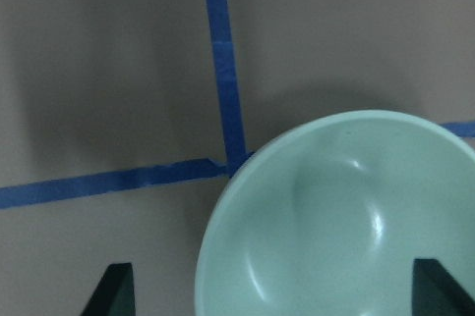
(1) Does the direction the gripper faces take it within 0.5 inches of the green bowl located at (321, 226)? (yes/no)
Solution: no
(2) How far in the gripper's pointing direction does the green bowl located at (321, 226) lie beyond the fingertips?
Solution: It's 2.5 inches.
